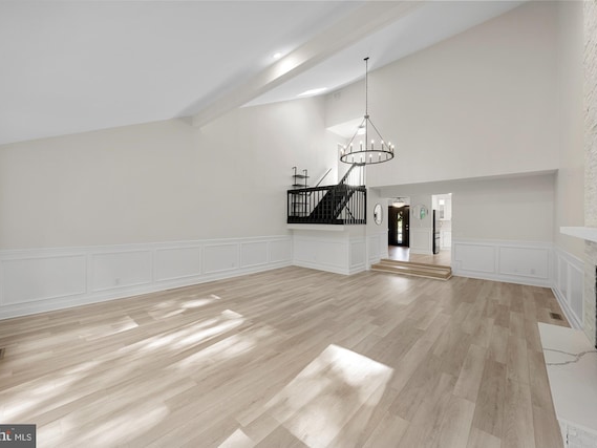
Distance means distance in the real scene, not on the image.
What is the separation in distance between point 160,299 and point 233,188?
3047 millimetres

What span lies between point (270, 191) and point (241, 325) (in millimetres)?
4528

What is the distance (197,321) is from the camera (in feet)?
12.2

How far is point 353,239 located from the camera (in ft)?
23.0

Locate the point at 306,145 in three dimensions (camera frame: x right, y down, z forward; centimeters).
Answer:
(28, -263, 871)

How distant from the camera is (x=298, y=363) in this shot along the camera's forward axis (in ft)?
8.65

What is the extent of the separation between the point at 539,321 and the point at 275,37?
5.26 metres

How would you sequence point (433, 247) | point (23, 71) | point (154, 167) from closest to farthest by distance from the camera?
point (23, 71), point (154, 167), point (433, 247)

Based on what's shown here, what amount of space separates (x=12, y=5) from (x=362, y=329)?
4.03m

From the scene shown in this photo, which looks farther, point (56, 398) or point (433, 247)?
point (433, 247)

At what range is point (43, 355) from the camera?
9.17 ft

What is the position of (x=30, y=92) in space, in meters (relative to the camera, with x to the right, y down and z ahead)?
(-2.39, -1.17, 2.33)

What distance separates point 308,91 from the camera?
23.3 feet

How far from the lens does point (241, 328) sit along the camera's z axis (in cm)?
346

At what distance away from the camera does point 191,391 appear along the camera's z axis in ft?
7.22

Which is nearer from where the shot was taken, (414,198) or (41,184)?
(41,184)

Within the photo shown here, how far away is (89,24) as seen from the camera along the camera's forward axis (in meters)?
1.74

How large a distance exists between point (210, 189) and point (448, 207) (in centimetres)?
970

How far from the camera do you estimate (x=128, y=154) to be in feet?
15.8

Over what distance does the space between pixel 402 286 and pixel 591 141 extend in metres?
3.81

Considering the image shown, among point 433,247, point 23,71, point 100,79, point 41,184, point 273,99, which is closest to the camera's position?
point 23,71

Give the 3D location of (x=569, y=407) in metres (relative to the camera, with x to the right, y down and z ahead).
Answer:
(1.74, 1.18, 1.67)

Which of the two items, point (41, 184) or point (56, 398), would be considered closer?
point (56, 398)
